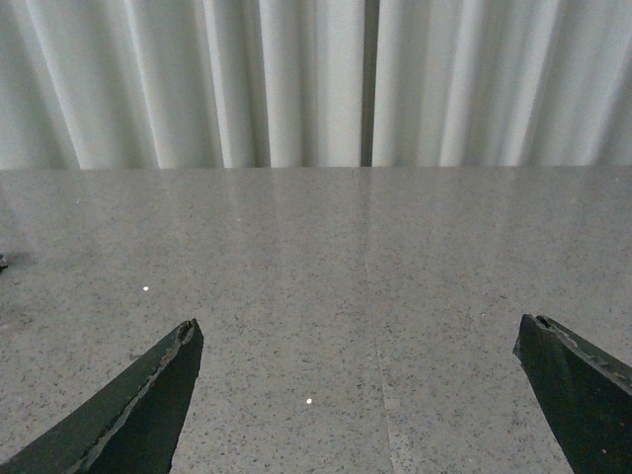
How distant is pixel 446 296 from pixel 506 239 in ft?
0.47

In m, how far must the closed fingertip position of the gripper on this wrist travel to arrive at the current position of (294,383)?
0.20

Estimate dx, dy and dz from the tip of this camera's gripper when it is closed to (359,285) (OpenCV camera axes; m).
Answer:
(0.035, 0.021, 0.283)

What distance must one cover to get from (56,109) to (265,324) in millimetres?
598

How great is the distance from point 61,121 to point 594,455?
0.82 meters

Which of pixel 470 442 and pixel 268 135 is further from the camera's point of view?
pixel 268 135

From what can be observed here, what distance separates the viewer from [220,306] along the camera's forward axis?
35.8 cm

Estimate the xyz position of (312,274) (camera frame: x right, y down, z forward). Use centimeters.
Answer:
(-0.4, 3.3, 40.2)

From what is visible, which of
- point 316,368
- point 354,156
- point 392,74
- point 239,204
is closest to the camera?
point 316,368

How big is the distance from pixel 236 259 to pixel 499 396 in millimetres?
280

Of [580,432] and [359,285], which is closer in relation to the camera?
[580,432]

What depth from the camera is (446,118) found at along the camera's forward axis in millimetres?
651

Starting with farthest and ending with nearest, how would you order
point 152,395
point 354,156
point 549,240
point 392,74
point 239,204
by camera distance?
point 354,156, point 392,74, point 239,204, point 549,240, point 152,395

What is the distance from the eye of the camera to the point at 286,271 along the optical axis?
408 mm

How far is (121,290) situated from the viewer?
0.38 metres

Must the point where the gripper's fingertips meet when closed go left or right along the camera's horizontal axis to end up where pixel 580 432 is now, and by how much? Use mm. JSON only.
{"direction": "right", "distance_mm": 47}

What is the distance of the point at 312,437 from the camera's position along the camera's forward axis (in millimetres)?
246

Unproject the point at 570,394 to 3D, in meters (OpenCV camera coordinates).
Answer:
(0.054, 0.032, 0.082)

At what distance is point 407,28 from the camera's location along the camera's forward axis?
1.912 ft

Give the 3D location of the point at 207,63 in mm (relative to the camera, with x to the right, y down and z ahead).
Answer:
(-176, -289, 635)

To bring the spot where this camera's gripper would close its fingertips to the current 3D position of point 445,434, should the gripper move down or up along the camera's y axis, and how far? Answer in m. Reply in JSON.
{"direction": "down", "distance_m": 0.099}

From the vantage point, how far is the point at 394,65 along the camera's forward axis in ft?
1.97

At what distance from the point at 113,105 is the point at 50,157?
169 millimetres

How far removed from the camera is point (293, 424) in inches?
10.00

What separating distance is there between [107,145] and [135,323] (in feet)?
1.56

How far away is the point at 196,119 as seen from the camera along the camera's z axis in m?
0.68

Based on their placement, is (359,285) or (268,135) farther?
(268,135)
